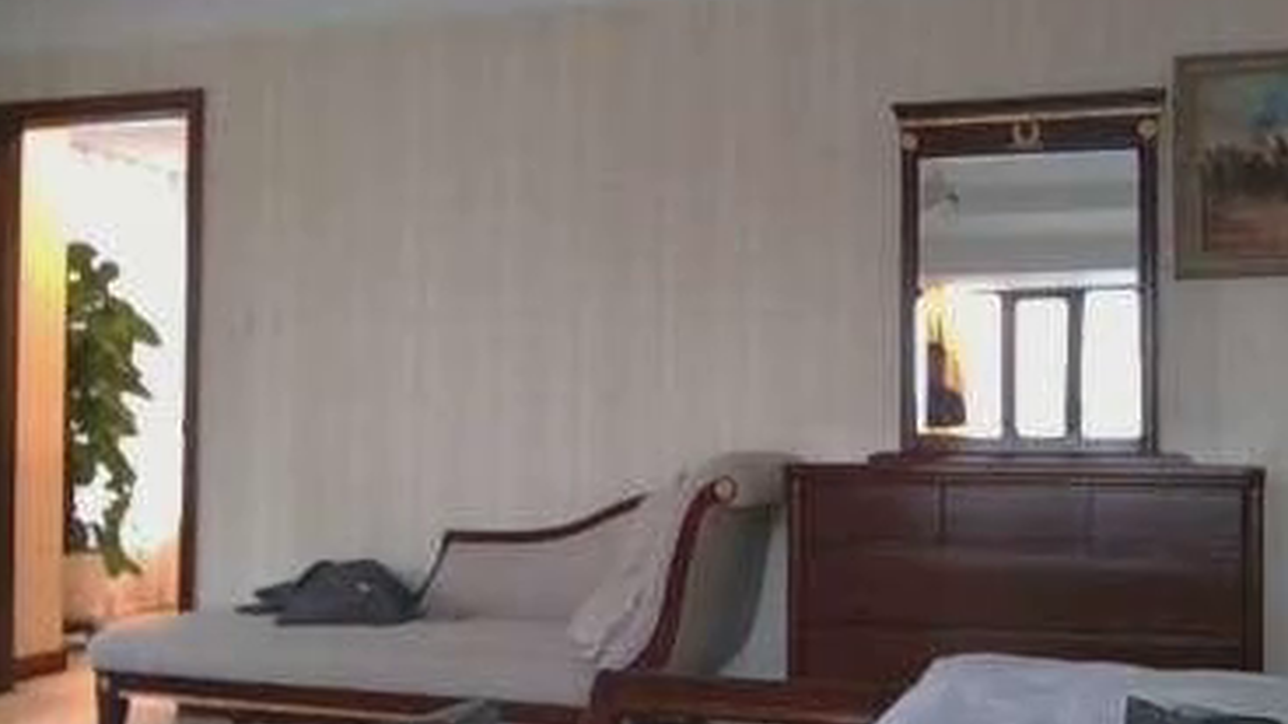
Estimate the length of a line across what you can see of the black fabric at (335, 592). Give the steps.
True span: about 48.9 cm
Edge pixels: (257, 592), (414, 592)
Span in pixels = 414 - 257 = 157 px
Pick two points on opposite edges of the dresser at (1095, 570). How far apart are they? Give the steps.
True span: about 114.3 cm
Edge pixels: (789, 570), (1261, 570)
Span in pixels = 1261 - 789 = 472 px
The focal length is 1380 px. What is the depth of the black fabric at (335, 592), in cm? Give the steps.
Depth = focal length * true span / span in pixels = 1380 * 48.9 / 157 = 429.8 cm
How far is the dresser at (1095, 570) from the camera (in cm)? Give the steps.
Depth = focal length * true span / span in pixels = 1380 * 114.3 / 472 = 334.2 cm
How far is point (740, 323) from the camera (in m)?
4.062
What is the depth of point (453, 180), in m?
4.304
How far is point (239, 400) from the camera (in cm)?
446.9
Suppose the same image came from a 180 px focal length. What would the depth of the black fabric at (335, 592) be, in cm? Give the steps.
Depth = focal length * true span / span in pixels = 180 * 48.9 / 157 = 56.1 cm
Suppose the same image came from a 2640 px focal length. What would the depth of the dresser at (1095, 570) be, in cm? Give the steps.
Depth = focal length * true span / span in pixels = 2640 * 114.3 / 472 = 639.3 cm
